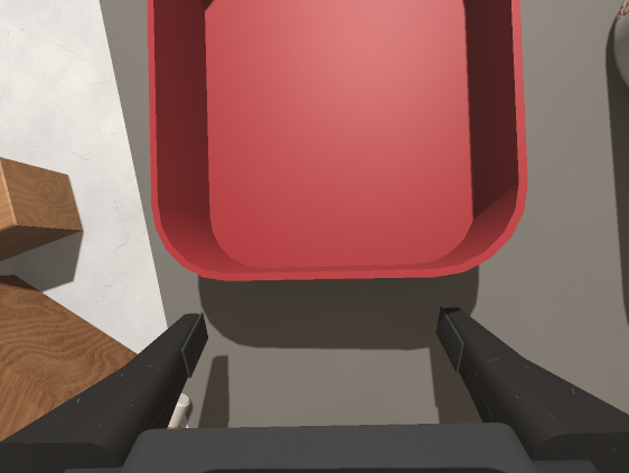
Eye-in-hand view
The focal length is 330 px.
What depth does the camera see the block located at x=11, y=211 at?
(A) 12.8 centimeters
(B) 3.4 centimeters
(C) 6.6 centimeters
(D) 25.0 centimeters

A

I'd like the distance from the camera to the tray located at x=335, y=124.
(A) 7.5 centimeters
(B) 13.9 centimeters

B

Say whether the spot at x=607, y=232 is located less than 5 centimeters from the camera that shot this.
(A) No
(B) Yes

A

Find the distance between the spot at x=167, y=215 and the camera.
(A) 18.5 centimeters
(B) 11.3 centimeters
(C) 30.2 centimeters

B

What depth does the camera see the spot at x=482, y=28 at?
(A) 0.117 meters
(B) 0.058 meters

A

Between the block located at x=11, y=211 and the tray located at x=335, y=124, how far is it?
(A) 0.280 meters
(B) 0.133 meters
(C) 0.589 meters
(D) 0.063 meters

B

